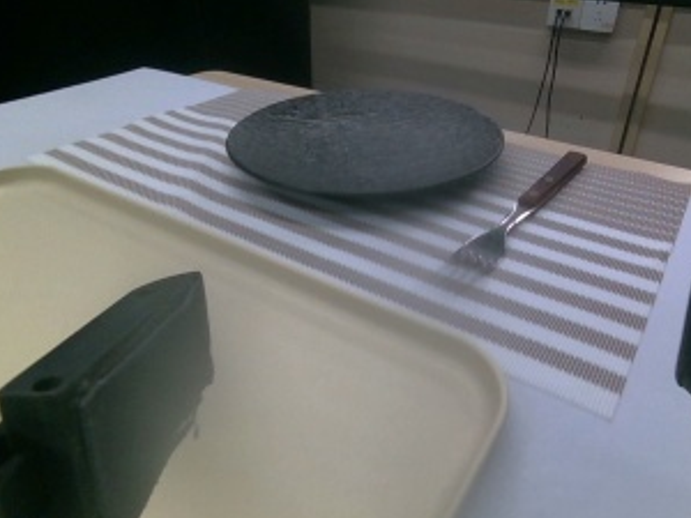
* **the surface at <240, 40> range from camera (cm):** 119.2
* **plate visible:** Yes.
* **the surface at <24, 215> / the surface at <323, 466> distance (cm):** 27.0
